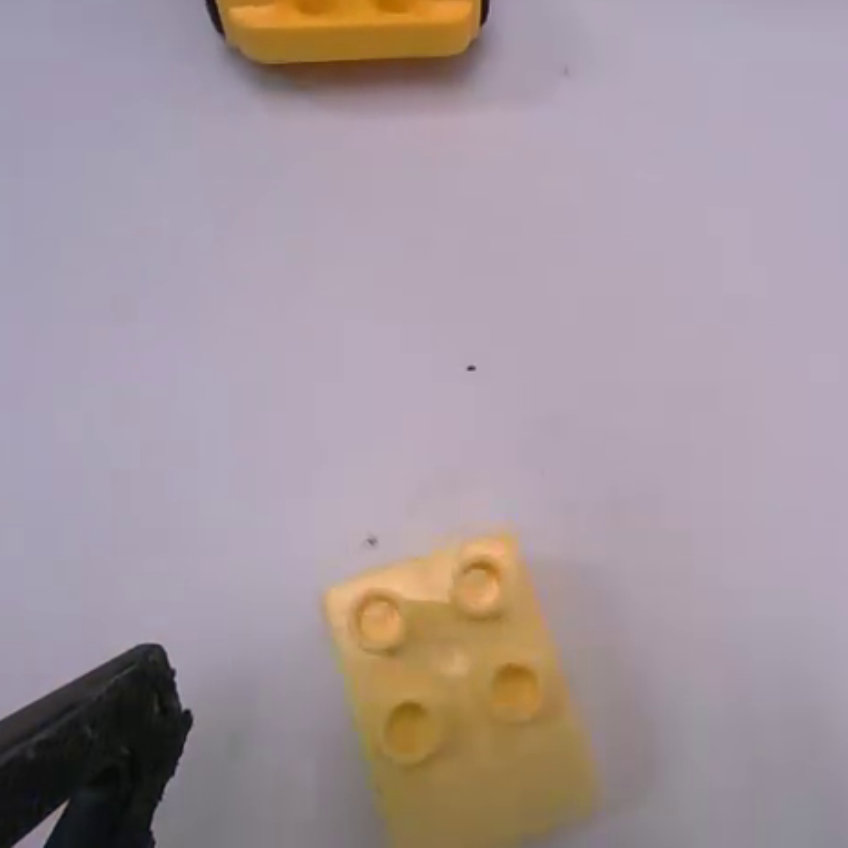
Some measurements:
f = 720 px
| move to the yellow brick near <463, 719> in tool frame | Left by 0.009 m, down by 0.013 m and forward by 0.005 m. |
